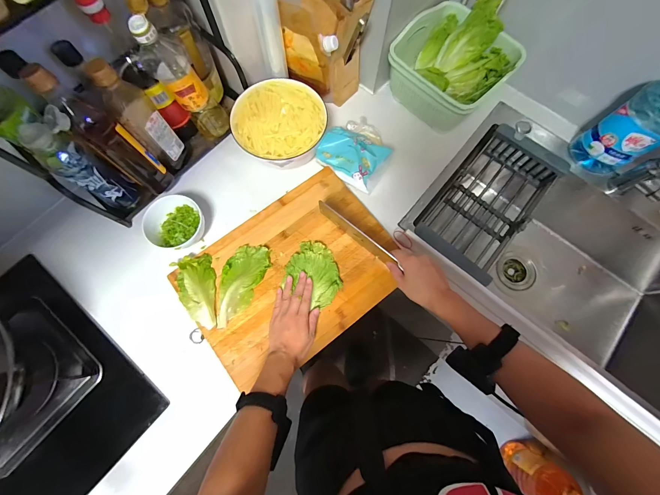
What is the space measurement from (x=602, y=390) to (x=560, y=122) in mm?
608

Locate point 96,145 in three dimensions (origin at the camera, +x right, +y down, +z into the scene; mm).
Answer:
(-390, -170, 470)

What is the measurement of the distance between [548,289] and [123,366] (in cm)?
116.6

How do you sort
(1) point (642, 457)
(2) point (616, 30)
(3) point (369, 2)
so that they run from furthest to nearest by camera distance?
(2) point (616, 30)
(3) point (369, 2)
(1) point (642, 457)

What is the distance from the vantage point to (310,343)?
20.02 inches

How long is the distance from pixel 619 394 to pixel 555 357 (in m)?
0.099

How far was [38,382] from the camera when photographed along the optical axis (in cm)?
52.1

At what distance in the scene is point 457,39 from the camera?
0.613 m

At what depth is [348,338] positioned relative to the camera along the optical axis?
3.963ft

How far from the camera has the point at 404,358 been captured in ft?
4.089

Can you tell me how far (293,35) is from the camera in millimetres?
557

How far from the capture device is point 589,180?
671mm

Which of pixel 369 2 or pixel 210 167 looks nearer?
pixel 369 2

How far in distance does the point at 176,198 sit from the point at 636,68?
1014mm

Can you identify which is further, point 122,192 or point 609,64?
point 609,64

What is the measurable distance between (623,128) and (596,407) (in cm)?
55.8

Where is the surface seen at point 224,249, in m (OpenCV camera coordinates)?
(-0.221, 0.004, 0.589)

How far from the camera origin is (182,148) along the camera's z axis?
2.005ft

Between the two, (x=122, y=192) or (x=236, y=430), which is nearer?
(x=236, y=430)

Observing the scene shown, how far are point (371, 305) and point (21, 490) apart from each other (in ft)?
2.287

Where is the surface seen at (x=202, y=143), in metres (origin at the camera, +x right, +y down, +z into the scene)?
(-0.298, -0.243, 0.660)

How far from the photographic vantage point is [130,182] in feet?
1.894

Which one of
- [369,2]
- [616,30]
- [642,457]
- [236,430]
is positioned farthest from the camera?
[616,30]
